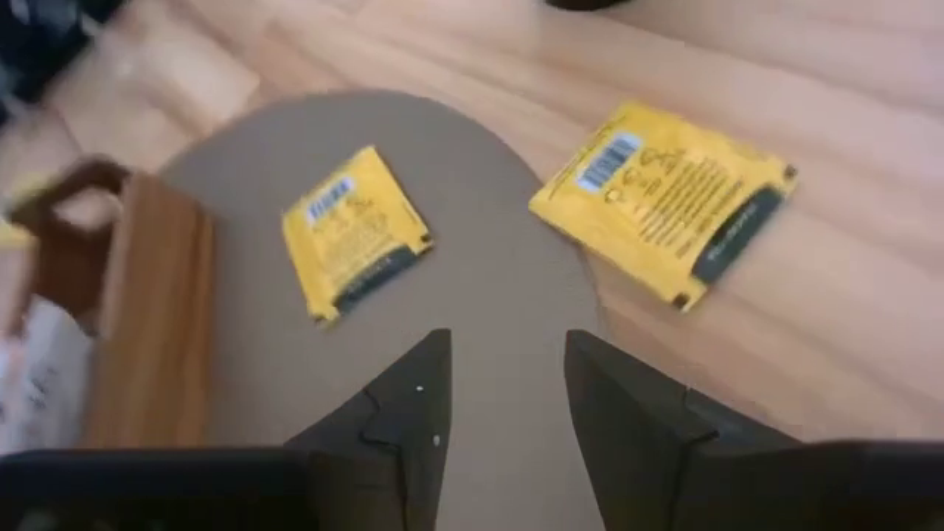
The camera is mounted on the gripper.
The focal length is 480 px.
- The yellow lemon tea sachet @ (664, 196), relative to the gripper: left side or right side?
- Right
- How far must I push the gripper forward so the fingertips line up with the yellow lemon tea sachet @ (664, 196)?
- Roughly 7.8 cm
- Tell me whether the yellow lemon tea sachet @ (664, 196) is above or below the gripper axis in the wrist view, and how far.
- Up by 1.8 cm
